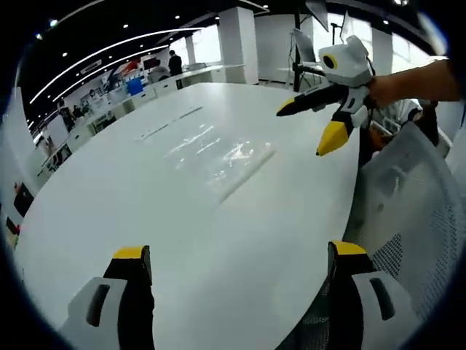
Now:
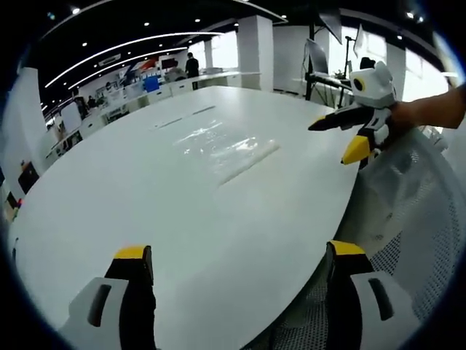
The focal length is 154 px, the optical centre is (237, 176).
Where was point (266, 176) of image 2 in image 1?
[266, 186]
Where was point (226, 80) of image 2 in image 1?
[211, 75]
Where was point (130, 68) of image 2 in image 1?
[113, 72]
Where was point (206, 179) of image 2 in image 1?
[204, 195]
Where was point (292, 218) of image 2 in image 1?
[297, 231]
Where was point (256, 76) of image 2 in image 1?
[240, 68]
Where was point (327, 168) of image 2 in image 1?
[327, 171]
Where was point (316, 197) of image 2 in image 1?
[319, 205]
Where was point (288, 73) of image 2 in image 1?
[273, 62]
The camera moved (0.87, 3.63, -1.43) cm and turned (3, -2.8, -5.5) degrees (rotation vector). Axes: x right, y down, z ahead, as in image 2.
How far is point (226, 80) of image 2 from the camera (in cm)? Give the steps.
Match in image 1: (211, 75)
Lens distortion: too large to triangulate
Depth ≈ 274.4 cm
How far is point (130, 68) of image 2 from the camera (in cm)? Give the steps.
Match in image 1: (113, 72)
Lens distortion: too large to triangulate
Depth ≈ 332.6 cm
